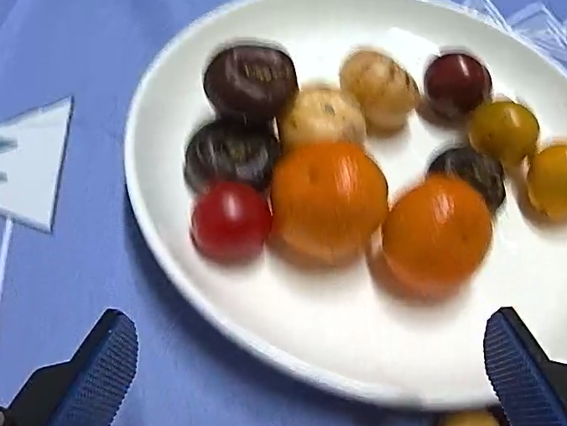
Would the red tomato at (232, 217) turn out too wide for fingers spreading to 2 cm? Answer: yes
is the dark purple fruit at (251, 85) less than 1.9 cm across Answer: no
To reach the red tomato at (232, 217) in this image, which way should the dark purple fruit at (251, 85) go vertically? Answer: down
